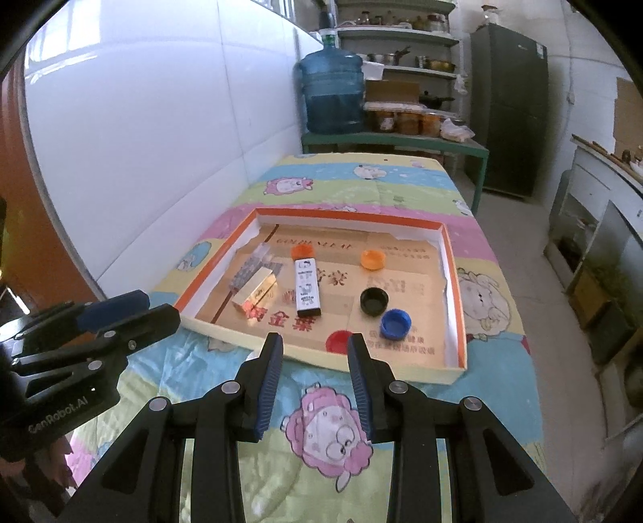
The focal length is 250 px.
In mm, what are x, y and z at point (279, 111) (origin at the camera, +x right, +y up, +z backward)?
(-126, 551, -699)

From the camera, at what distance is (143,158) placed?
271mm

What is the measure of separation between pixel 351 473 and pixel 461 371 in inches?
4.70

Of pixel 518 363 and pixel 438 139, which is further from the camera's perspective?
pixel 438 139

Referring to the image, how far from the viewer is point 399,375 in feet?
0.628

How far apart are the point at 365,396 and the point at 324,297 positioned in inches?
7.83

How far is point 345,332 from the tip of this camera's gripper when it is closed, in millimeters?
105

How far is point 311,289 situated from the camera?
0.894ft

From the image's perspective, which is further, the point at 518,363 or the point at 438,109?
the point at 438,109

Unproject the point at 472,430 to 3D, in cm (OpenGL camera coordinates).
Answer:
(4.7, -4.7, -5.4)

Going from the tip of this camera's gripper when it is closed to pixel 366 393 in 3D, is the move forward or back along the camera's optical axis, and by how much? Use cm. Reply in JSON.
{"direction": "back", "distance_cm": 5.0}

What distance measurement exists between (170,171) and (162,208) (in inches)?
2.53

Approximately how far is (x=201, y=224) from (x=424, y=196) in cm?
44.7

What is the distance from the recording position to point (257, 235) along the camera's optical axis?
0.389 metres

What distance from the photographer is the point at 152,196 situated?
1.004 feet

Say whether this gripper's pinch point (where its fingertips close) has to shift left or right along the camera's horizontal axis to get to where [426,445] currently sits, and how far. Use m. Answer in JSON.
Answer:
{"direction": "right", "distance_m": 0.029}

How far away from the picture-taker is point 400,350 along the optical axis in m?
0.222

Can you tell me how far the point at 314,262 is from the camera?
301 mm

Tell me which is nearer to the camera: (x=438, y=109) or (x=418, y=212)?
(x=418, y=212)

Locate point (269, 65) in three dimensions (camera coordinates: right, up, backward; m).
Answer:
(-0.149, 0.660, -0.564)

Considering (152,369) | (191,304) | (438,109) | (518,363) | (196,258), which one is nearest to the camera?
(518,363)

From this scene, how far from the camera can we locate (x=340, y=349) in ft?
0.724

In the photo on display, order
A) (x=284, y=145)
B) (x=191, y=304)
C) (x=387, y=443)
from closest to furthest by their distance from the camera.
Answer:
(x=387, y=443) < (x=191, y=304) < (x=284, y=145)

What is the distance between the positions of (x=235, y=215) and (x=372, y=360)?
0.429m

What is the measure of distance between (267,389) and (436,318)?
213 millimetres

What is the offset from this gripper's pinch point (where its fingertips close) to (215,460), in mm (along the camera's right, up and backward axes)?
(-27, -11, 83)

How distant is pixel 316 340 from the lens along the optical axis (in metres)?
0.240
